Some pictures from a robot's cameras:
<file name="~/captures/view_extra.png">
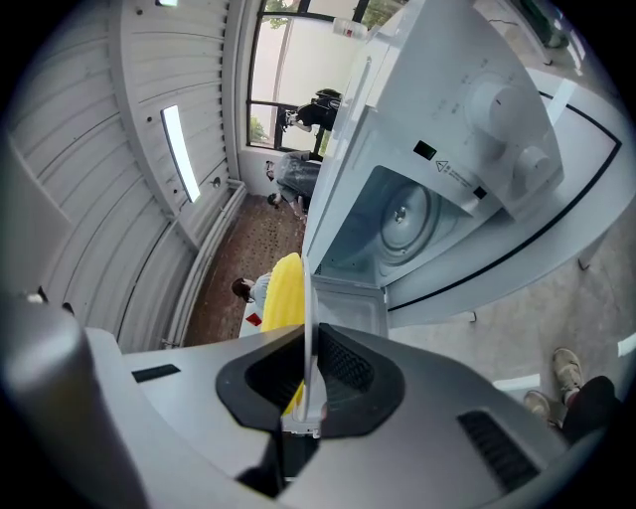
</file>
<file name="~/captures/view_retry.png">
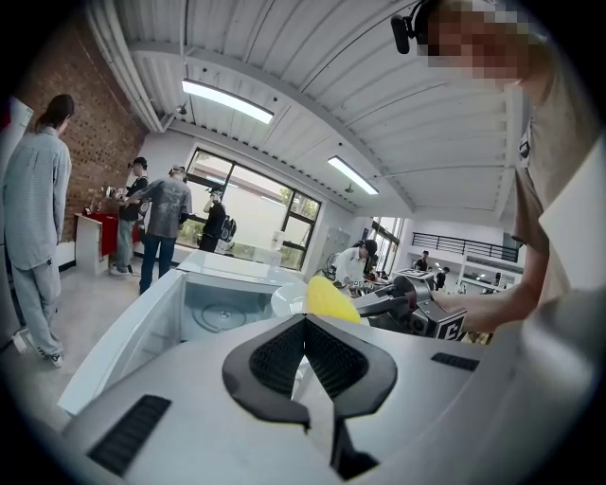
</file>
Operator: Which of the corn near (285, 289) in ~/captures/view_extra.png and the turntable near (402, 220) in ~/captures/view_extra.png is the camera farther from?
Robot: the turntable
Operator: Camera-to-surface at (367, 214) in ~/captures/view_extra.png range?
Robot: 437 mm
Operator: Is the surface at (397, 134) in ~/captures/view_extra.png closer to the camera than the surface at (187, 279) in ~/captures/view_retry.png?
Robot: yes
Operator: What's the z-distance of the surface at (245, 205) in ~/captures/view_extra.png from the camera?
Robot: 3268 mm
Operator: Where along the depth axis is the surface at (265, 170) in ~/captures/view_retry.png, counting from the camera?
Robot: 3038 mm
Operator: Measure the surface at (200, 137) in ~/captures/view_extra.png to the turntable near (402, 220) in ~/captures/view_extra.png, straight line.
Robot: 2935 mm
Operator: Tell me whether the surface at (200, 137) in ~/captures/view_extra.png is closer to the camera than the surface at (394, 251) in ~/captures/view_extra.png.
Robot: no
